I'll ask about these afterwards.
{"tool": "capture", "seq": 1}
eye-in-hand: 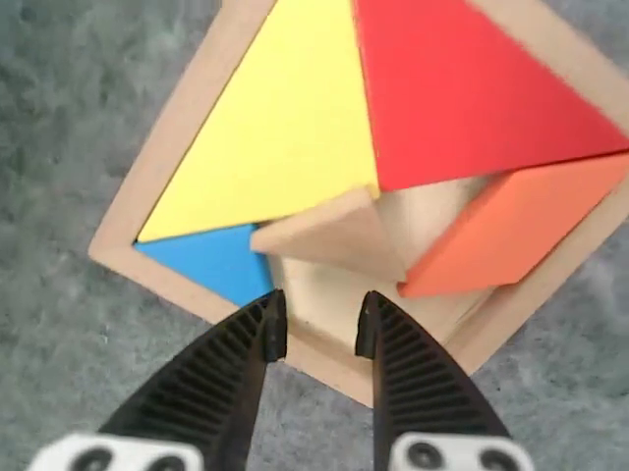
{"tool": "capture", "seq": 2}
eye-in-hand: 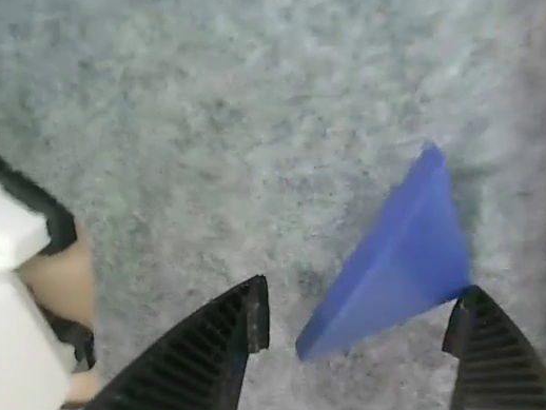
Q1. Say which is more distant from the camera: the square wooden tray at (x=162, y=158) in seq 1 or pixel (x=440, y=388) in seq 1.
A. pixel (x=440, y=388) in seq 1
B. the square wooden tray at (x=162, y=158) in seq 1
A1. B

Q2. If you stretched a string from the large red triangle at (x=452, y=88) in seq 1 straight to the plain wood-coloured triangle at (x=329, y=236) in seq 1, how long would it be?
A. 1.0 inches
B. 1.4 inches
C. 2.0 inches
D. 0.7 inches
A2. C

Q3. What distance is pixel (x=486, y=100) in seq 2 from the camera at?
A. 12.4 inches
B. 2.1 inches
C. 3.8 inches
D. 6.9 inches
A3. C

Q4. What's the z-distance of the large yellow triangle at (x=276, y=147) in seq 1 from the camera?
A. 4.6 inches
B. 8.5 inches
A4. A

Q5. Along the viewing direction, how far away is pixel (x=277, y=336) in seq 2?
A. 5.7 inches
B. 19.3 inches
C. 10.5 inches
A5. A

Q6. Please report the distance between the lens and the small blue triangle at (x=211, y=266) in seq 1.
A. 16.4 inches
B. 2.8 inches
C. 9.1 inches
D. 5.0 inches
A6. D

